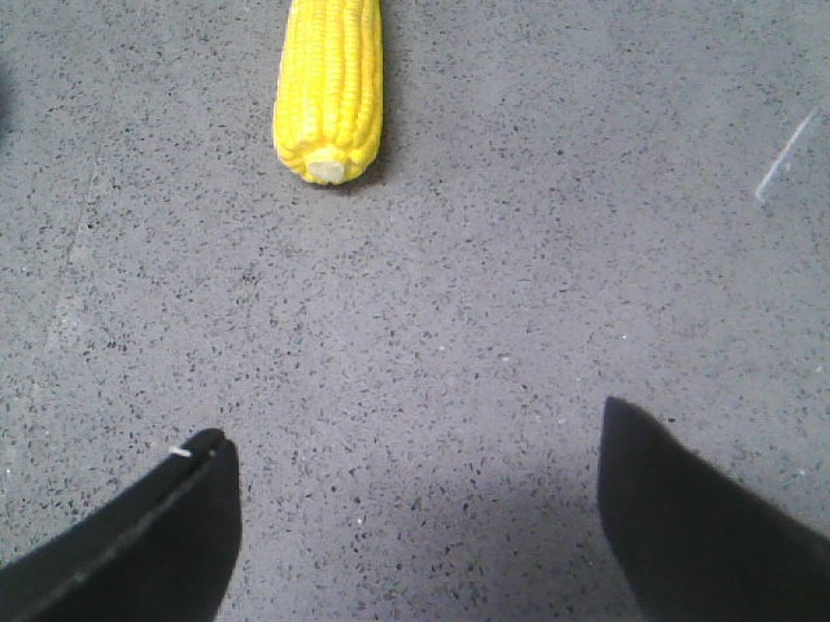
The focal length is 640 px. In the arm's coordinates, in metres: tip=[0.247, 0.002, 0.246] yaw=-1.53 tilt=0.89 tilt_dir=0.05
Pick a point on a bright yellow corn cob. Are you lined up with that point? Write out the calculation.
Bright yellow corn cob: at (330, 91)
Going straight down, the gripper lands at: (433, 576)
Error right in the picture ≈ -0.041 m
Error up in the picture ≈ 0.199 m
Picture right, in the arm's axes = (cos(yaw), sin(yaw)) = (cos(-1.53), sin(-1.53)) = (0.041, -0.999)
Picture up, in the arm's axes = (-sin(yaw), cos(yaw)) = (0.999, 0.041)
Move = error right × picture right + error up × picture up = -0.041 × (0.041, -0.999) + 0.199 × (0.999, 0.041) = (0.197, 0.049) m
New position = tip + move = (0.247, 0.002) + (0.197, 0.049) = (0.444, 0.051) m
Length of the move = √(0.197² + 0.049²) = 0.203 m
Lined up (within 0.02 m)? 0.203 ≥ 0.02, so no
